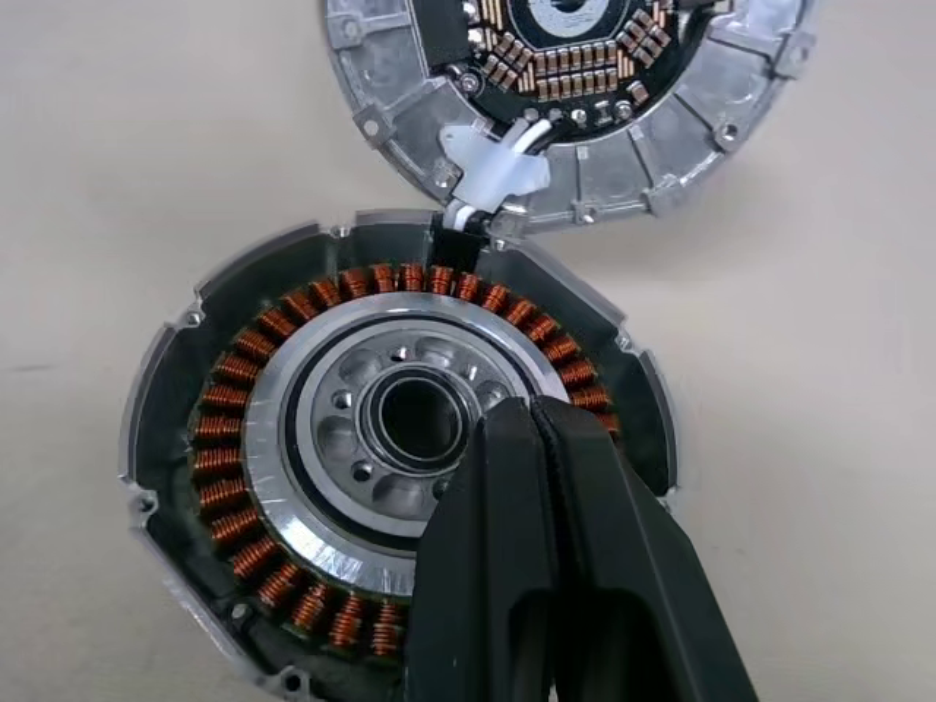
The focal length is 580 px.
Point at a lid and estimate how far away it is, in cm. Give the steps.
Pixel: (541, 116)
Edges: (354, 117), (761, 117)
Apparent size = 761 − 354 = 407 px
Real size ≈ 8.0 cm
Distance from the camera = focal length × real size / apparent size = 580 × 8.0 / 407 = 11.4 cm
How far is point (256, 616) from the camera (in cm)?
8.4
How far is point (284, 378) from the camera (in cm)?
10.3
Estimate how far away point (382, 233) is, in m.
0.123
